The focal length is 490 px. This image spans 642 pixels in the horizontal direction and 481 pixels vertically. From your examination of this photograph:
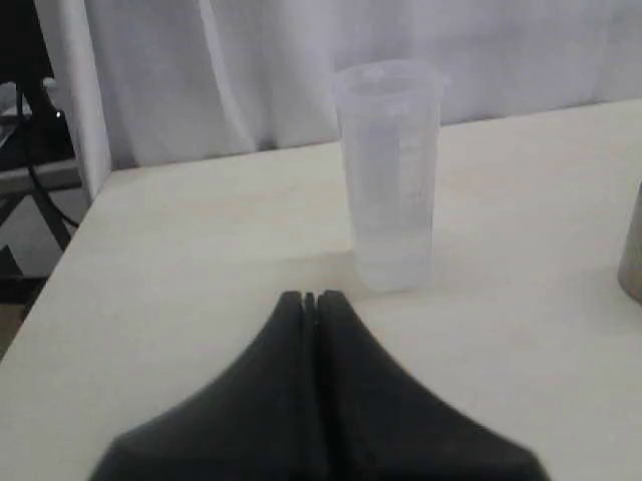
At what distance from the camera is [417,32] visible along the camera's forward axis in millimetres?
625

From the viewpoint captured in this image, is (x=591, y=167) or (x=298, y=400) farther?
(x=591, y=167)

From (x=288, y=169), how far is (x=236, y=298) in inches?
9.46

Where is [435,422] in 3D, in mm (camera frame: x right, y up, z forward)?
(15, -26, 63)

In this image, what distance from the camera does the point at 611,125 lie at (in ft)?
2.069

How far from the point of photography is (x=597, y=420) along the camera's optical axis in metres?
0.299

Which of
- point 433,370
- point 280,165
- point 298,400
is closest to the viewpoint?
point 298,400

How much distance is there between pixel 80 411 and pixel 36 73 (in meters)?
0.552

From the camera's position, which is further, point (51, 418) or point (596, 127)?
point (596, 127)

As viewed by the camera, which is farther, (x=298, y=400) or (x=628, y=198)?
(x=628, y=198)

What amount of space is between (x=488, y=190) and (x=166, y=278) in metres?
0.343

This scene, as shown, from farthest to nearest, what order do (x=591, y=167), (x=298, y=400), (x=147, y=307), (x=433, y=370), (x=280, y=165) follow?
(x=280, y=165) → (x=591, y=167) → (x=147, y=307) → (x=433, y=370) → (x=298, y=400)

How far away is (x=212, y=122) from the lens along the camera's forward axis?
65.5 centimetres

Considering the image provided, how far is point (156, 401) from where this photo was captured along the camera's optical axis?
0.348 meters

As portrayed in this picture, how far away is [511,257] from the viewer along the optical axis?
43.5cm

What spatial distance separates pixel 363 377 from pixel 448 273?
366mm

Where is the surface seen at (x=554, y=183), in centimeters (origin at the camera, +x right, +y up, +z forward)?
(25.0, 3.6, 52.9)

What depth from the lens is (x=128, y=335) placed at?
0.407 metres

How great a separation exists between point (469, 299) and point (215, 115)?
412mm

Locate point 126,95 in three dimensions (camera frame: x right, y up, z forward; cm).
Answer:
(-24.2, 15.4, 62.7)

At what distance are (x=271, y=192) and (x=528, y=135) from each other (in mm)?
334

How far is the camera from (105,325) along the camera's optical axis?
0.420 m

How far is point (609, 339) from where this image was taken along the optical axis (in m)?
0.349
